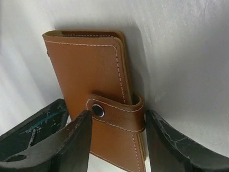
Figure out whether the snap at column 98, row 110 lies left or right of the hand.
Left.
